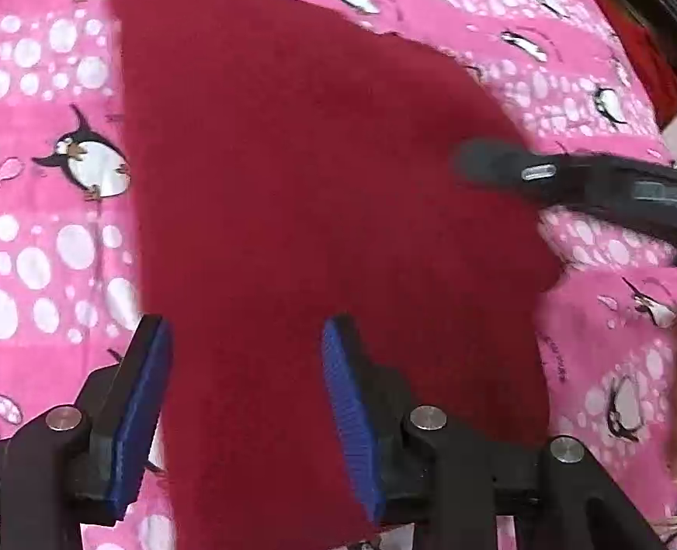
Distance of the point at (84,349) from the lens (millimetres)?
185 mm

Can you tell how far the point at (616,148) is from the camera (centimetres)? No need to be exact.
39 cm

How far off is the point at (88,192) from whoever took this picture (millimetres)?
211 mm

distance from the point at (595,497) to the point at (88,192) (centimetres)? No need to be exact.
23 cm

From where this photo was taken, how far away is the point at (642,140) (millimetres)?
415 mm

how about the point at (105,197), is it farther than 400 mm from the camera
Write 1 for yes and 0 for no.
0

